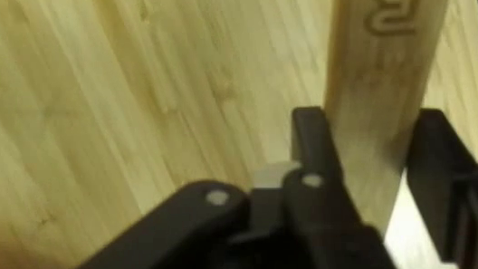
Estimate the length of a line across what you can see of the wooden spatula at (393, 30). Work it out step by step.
Real size: about 2.3 cm
Opposite edges: (332, 16), (437, 40)
Apparent size = sqrt((437 - 332)^2 + (40 - 16)^2) = 108 px
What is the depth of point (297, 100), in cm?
25.6
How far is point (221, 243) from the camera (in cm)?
11.2
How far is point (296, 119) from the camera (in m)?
0.163
